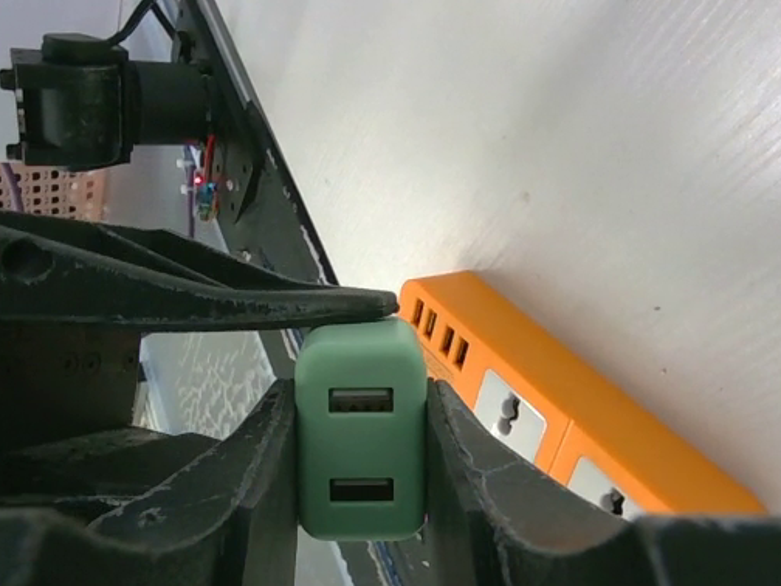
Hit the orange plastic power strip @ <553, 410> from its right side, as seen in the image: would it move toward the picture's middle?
yes
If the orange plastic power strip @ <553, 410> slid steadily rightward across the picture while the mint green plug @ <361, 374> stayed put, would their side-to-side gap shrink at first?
no
